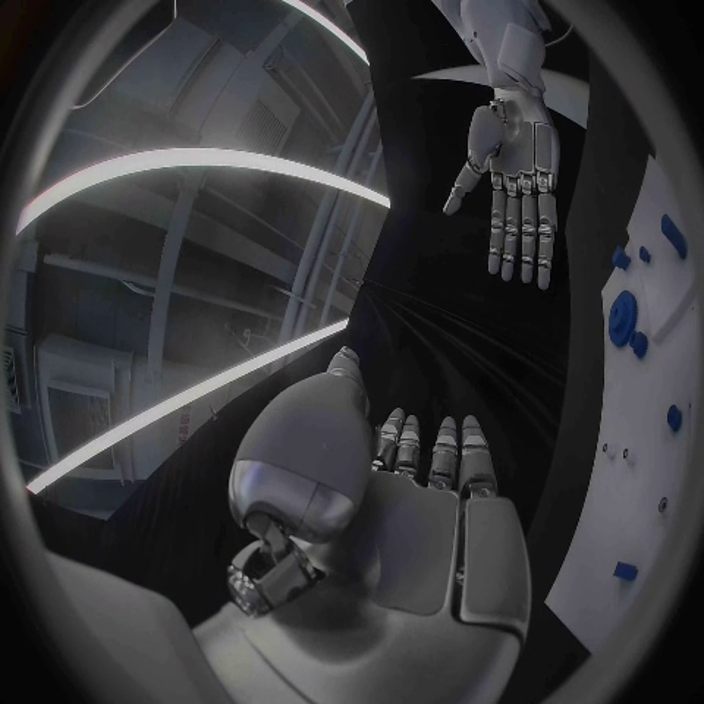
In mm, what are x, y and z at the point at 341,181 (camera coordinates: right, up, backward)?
(-120, 1255, -1543)

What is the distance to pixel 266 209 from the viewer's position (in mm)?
1887

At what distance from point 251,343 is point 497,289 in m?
2.441

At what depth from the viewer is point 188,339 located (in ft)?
5.920

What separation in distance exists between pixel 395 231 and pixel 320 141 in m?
1.602

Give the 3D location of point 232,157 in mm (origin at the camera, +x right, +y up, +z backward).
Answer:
(-756, 973, -860)

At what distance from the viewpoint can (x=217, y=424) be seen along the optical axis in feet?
2.675

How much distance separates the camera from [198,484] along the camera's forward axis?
23.43 inches

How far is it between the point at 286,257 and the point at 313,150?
1.173m

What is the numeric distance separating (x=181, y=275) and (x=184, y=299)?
24.1cm

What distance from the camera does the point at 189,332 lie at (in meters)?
1.794

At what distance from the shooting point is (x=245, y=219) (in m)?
1.774

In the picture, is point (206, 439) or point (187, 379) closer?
point (206, 439)

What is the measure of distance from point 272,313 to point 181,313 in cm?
109.4

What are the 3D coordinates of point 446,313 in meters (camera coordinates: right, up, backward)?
(0.527, 0.183, -1.047)

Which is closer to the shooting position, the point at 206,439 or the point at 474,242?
the point at 206,439

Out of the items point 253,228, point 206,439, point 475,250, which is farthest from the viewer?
point 253,228

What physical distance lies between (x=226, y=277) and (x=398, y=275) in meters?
1.797

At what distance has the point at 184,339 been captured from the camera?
1.769m

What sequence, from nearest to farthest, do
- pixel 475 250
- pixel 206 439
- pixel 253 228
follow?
pixel 206 439, pixel 475 250, pixel 253 228

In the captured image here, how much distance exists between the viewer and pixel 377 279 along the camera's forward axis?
1.467 metres

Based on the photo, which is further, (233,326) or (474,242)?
(233,326)

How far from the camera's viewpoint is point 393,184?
1379 millimetres
